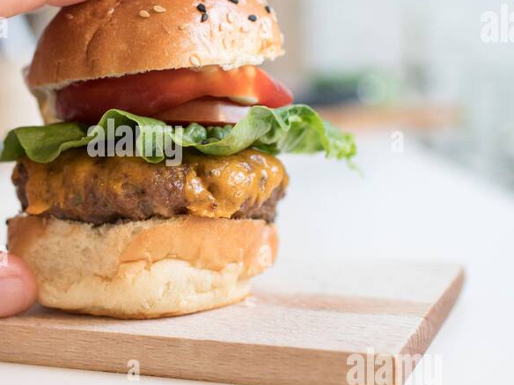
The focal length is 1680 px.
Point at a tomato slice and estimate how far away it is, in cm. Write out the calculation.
Position in the image: (168, 92)
Opposite edges: (56, 99), (281, 83)
Size in pixels = √((281 − 56)² + (99 − 83)²) = 226 px
Real size ≈ 6.4 cm
Depth = focal length × real size ÷ size in pixels = 1680 × 6.4 ÷ 226 = 47.6 cm
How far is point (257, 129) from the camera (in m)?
0.48
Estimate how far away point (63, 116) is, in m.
0.49
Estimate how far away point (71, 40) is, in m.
0.47
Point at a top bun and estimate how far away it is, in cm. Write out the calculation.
Position in the image: (157, 26)
Opposite edges: (36, 48), (271, 9)
Size in pixels = √((271 − 36)² + (48 − 9)²) = 238 px
Real size ≈ 6.6 cm
Depth = focal length × real size ÷ size in pixels = 1680 × 6.6 ÷ 238 = 46.6 cm
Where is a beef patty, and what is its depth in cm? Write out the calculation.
Position in the image: (150, 187)
Opposite edges: (18, 187), (287, 183)
Size in pixels = √((287 − 18)² + (187 − 183)²) = 269 px
Real size ≈ 7.5 cm
Depth = focal length × real size ÷ size in pixels = 1680 × 7.5 ÷ 269 = 46.8 cm
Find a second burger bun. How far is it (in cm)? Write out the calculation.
Position in the image: (143, 264)
Opposite edges: (11, 251), (273, 261)
Size in pixels = √((273 − 11)² + (261 − 251)²) = 262 px
Real size ≈ 7.3 cm
Depth = focal length × real size ÷ size in pixels = 1680 × 7.3 ÷ 262 = 46.8 cm
